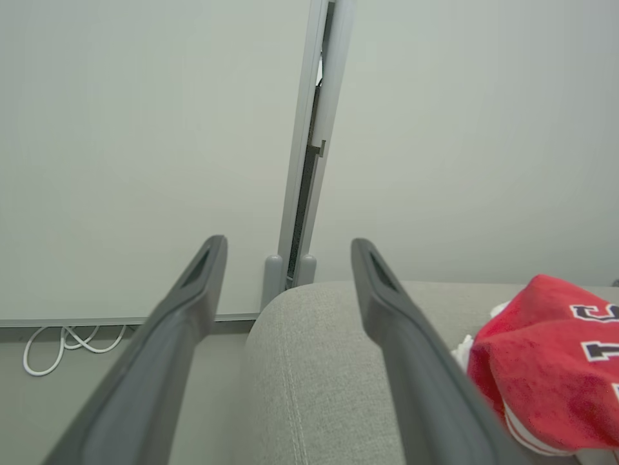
range the grey post near 300,161 to the spot at pixel 378,124: 17.3 centimetres
point-to-point distance the spot at pixel 296,190–the spot at pixel 372,49: 29.7 centimetres
camera depth of the grey post near 300,161: 63.6 centimetres
distance from the spot at pixel 484,86 to the spot at pixel 420,165: 19.9 centimetres
depth reading for the spot at pixel 296,190: 66.2 centimetres
the spot at pixel 420,165 z-depth: 70.7 centimetres
the spot at pixel 592,279 distance to camera: 105.7 centimetres
